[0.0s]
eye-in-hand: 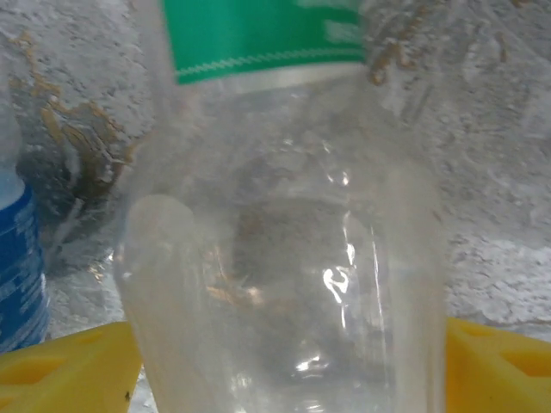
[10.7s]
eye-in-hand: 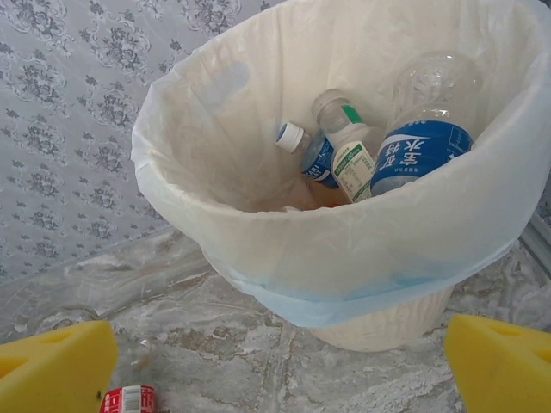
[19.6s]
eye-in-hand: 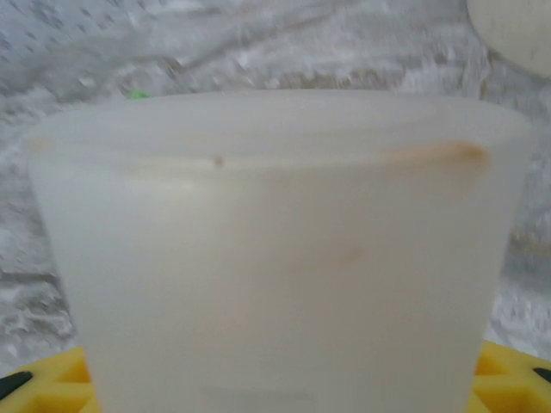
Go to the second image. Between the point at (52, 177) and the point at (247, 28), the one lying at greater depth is the point at (52, 177).
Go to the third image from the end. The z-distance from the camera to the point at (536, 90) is 0.102 m.
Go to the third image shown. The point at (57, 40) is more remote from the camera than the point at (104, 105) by 0.106 m.
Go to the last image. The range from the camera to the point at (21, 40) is 0.548 m.
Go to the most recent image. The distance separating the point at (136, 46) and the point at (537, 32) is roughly 0.447 m.
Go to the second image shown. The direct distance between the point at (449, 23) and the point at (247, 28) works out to 0.175 m.
